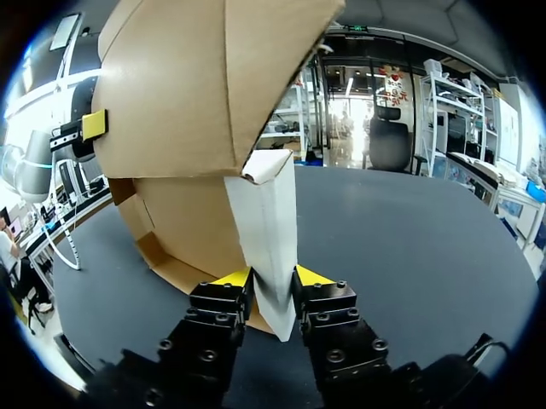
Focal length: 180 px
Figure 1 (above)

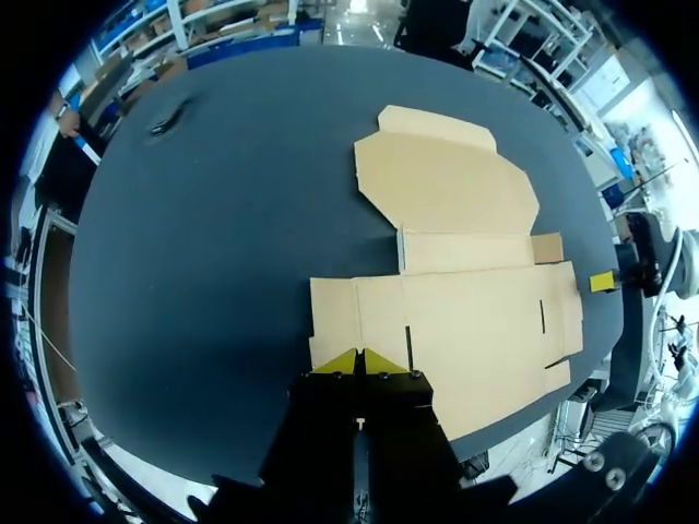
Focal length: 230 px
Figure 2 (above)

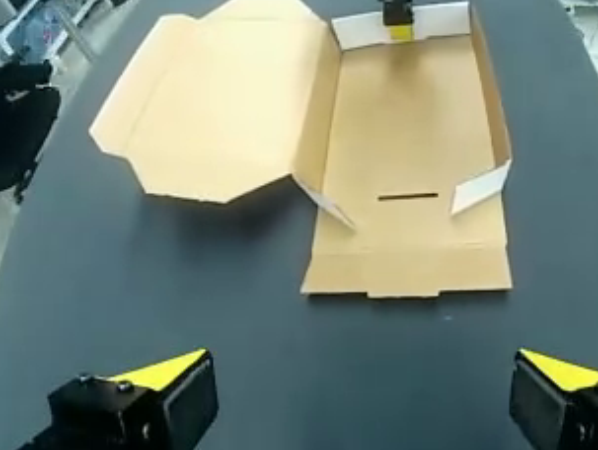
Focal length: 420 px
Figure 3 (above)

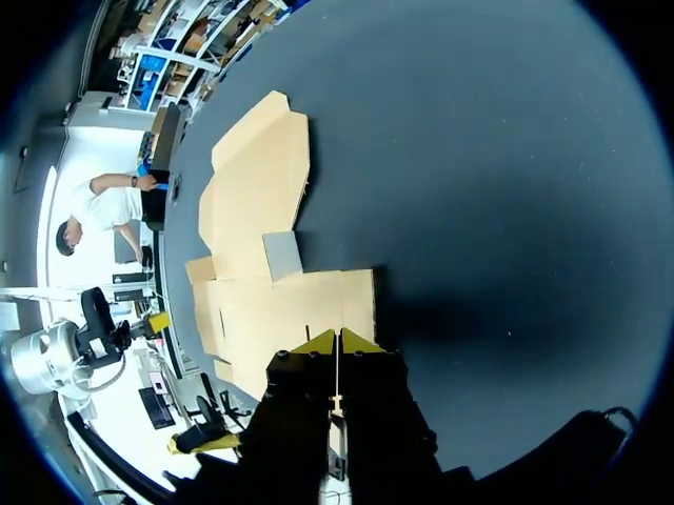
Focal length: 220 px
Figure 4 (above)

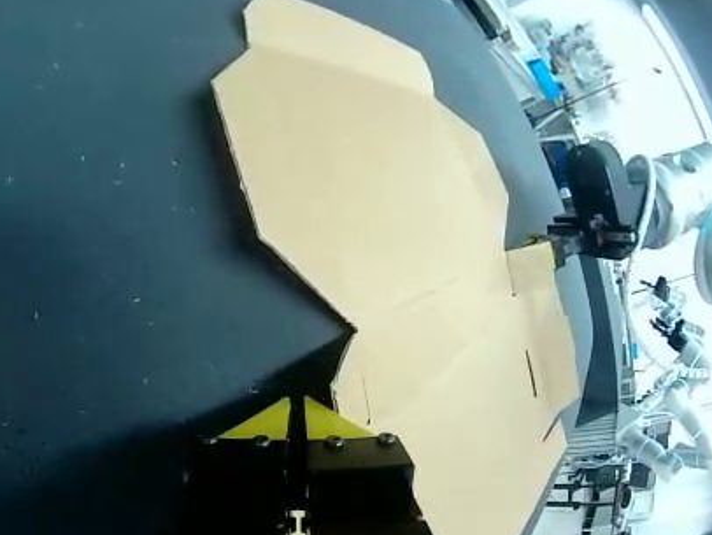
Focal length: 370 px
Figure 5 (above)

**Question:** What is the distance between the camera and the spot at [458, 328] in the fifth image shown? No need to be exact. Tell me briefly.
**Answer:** Somewhere near 21 cm.

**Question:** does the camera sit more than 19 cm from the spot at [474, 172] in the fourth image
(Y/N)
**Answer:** N

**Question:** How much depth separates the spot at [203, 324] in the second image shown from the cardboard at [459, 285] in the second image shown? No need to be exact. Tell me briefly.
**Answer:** 5 cm farther.

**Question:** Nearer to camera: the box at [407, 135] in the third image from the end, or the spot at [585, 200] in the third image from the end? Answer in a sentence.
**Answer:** The nearer one is the spot at [585, 200] in the third image from the end.

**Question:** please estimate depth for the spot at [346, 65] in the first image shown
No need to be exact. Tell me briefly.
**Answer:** 292 cm.

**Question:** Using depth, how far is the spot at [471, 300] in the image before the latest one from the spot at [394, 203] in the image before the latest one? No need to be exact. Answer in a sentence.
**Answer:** It comes to 8 cm.

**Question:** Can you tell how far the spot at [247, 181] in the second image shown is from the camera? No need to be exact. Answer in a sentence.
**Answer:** Its depth is about 20 cm.

